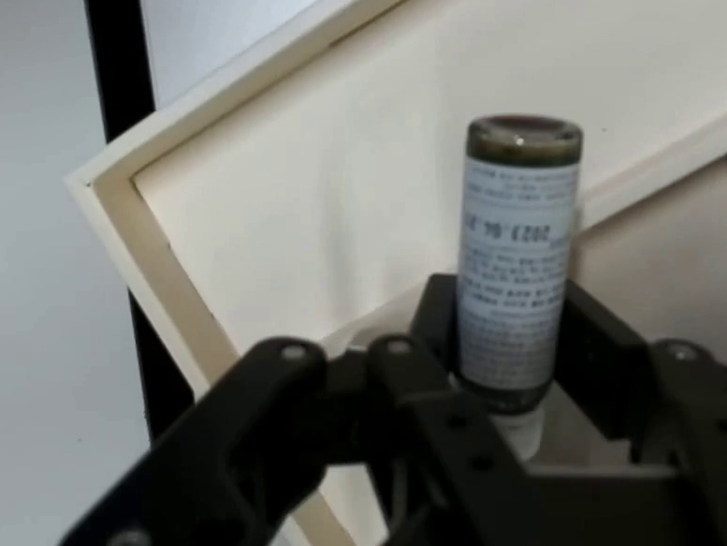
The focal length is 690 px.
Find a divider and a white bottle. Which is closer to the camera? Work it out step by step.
Divider: at (711, 142), depth ≈ 18.5 cm
White bottle: at (520, 268), depth ≈ 14.1 cm
Comparison: 14.1 < 18.5
Closer to the camera: white bottle
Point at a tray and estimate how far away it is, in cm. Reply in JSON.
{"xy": [283, 212], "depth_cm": 22.6}
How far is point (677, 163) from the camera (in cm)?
18.7
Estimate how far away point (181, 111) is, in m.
0.20
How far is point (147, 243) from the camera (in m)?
0.22
